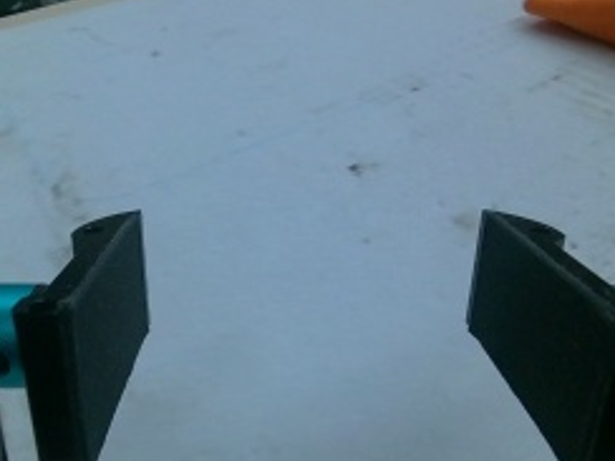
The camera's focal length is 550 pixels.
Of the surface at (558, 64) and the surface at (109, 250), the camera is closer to the surface at (109, 250).
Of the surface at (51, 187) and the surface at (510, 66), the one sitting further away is the surface at (510, 66).
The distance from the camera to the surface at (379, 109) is 27.7 cm.
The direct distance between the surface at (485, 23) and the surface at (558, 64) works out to 6.1 cm.
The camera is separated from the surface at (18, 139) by 25.1 cm.
